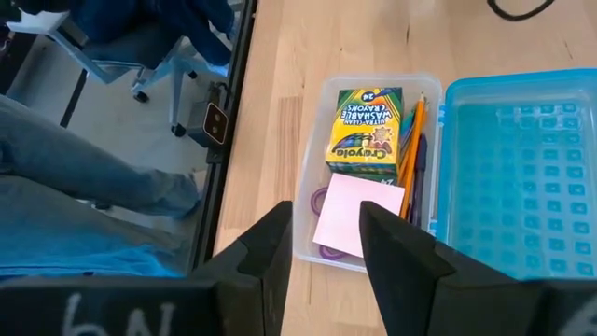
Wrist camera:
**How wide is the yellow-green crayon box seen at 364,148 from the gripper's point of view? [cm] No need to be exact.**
7 centimeters

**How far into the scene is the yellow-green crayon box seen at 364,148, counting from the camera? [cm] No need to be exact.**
31 centimeters

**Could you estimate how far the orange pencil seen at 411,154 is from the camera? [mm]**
317 millimeters

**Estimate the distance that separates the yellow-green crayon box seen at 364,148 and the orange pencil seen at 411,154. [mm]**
53 millimeters

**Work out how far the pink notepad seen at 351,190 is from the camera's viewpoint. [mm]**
316 millimeters

